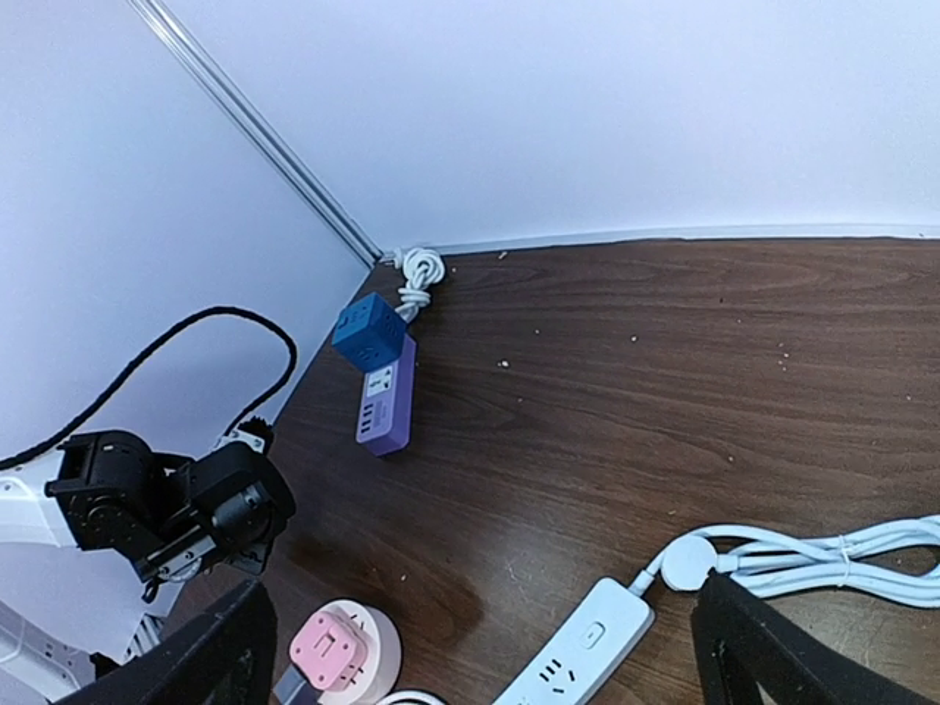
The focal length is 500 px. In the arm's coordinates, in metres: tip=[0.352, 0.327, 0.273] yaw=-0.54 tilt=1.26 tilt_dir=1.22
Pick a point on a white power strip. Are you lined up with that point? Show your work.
White power strip: at (611, 617)
Going straight down, the gripper lands at: (691, 683)
Gap right in the picture ≈ -0.039 m
Gap up in the picture ≈ 0.052 m
Picture right, in the arm's axes = (cos(yaw), sin(yaw)) = (cos(-0.54), sin(-0.54)) = (0.858, -0.514)
Picture up, in the arm's axes = (-sin(yaw), cos(yaw)) = (0.514, 0.858)
Move = gap right × picture right + gap up × picture up = -0.039 × (0.858, -0.514) + 0.052 × (0.514, 0.858) = (-0.007, 0.065) m
New position = tip + move = (0.352, 0.327) + (-0.007, 0.065) = (0.345, 0.392) m
Distance to move = √((-0.007)² + 0.065²) = 0.065 m
Lined up (within 0.02 m)? 0.065 ≥ 0.02, so no
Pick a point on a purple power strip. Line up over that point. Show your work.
Purple power strip: at (384, 429)
Going straight down, the gripper lands at: (691, 683)
Gap right in the picture ≈ -0.246 m
Gap up in the picture ≈ 0.276 m
Picture right, in the arm's axes = (cos(yaw), sin(yaw)) = (cos(-0.54), sin(-0.54)) = (0.858, -0.514)
Picture up, in the arm's axes = (-sin(yaw), cos(yaw)) = (0.514, 0.858)
Move = gap right × picture right + gap up × picture up = -0.246 × (0.858, -0.514) + 0.276 × (0.514, 0.858) = (-0.069, 0.363) m
New position = tip + move = (0.352, 0.327) + (-0.069, 0.363) = (0.283, 0.690) m
Distance to move = √((-0.069)² + 0.363²) = 0.369 m
Lined up before the move (within 0.02 m)? 0.369 ≥ 0.02, so no
